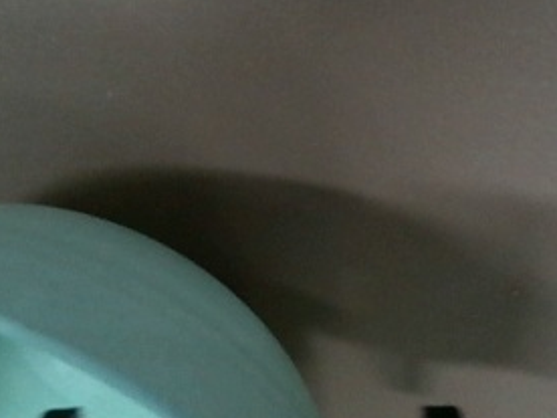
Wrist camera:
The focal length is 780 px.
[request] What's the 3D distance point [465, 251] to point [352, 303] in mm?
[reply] 29
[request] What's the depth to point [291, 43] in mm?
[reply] 138
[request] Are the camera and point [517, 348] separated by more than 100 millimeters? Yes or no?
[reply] Yes
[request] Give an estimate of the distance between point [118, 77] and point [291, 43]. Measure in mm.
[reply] 37
